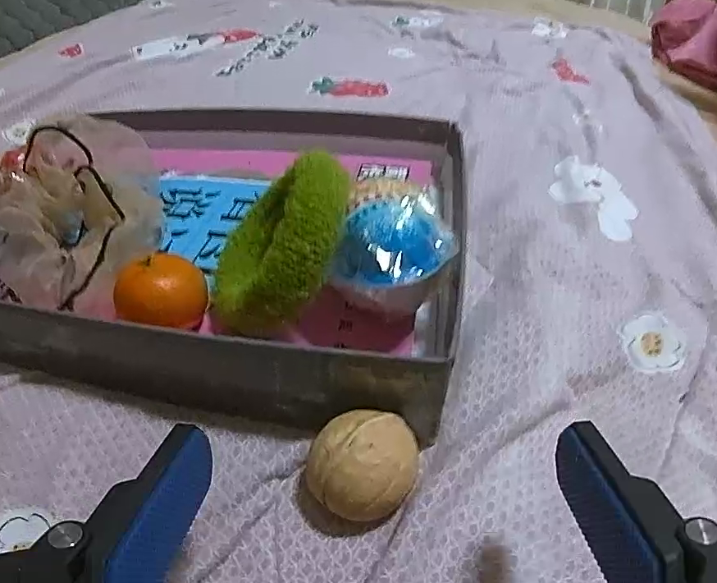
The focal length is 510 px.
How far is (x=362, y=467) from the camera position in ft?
0.435

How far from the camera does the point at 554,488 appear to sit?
0.147 m

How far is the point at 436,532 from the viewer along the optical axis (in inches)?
5.16

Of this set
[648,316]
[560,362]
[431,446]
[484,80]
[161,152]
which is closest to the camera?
[431,446]

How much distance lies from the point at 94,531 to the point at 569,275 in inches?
8.94

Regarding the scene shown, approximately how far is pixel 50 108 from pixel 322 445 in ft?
1.542

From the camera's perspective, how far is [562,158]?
0.350 m

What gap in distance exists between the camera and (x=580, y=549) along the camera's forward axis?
0.415 ft

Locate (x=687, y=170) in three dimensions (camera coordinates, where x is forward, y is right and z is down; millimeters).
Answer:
(343, 270, -101)

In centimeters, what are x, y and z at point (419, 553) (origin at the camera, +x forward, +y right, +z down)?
(12.6, 1.6, 7.2)

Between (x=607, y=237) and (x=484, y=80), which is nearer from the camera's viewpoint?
(x=607, y=237)

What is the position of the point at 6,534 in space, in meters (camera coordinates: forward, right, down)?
(0.127, -0.123, 0.082)

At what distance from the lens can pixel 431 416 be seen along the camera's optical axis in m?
0.156

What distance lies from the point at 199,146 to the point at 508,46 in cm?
47.7

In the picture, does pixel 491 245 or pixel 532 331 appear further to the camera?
pixel 491 245

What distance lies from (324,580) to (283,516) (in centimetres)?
2.4

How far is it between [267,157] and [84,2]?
3.258ft

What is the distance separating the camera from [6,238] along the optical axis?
0.184 m

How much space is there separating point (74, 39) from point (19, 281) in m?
0.685

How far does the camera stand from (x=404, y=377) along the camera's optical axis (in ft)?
0.479

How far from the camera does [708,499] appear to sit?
0.445 ft

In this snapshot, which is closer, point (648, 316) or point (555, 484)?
point (555, 484)

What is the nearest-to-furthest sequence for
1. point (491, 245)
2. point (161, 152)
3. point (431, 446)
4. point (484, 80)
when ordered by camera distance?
point (431, 446) < point (491, 245) < point (161, 152) < point (484, 80)
